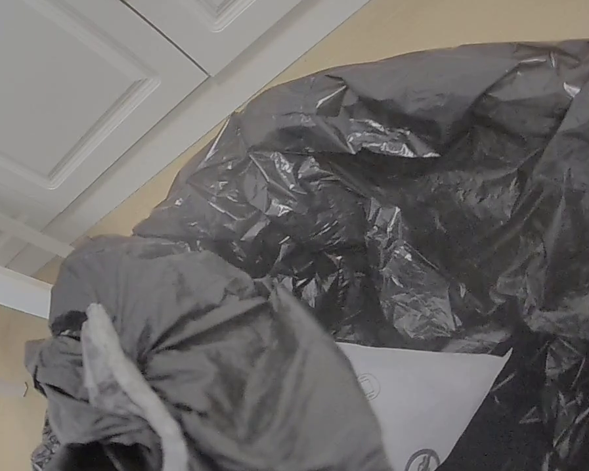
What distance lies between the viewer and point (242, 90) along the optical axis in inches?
19.81

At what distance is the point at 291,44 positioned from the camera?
1.538 feet

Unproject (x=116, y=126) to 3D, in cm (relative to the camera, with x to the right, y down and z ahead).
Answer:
(-26.6, -16.6, 45.4)

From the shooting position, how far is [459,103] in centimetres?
10.3

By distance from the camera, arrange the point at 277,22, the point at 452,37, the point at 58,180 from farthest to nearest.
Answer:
the point at 58,180, the point at 277,22, the point at 452,37

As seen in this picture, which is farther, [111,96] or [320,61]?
[320,61]

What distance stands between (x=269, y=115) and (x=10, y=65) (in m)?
0.431

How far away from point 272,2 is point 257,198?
1.269ft

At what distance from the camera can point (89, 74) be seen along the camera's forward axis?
1.210 feet

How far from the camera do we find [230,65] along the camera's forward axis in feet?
1.499

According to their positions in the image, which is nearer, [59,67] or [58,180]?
[59,67]

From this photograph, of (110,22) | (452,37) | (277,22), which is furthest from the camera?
(277,22)

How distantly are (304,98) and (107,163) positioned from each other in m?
0.505

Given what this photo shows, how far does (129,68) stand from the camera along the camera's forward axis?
38.9cm

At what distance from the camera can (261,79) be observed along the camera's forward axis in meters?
0.501

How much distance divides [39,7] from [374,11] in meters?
0.459

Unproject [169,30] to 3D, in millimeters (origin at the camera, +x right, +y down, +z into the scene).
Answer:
(-145, -265, 369)

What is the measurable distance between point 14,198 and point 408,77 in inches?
26.18

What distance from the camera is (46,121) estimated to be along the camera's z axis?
39.4 centimetres

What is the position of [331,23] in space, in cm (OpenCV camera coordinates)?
(7.4, -30.5, 46.6)

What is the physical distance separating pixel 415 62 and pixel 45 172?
58.7 centimetres

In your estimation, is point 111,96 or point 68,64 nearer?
point 68,64

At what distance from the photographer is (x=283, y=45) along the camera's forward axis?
0.465 m
